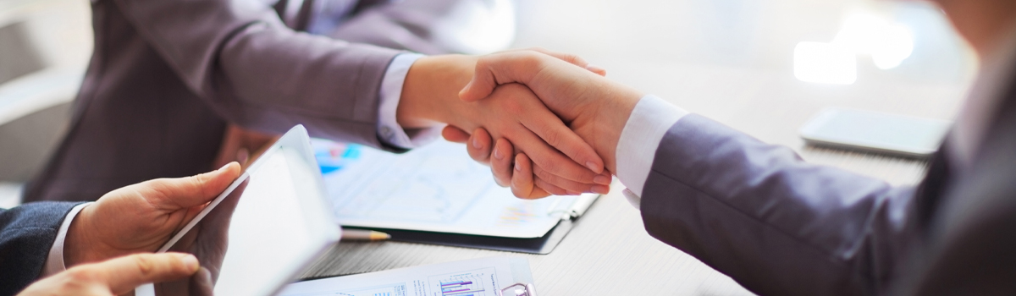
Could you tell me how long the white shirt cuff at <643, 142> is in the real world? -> 8.1 cm
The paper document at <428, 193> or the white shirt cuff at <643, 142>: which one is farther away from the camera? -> the paper document
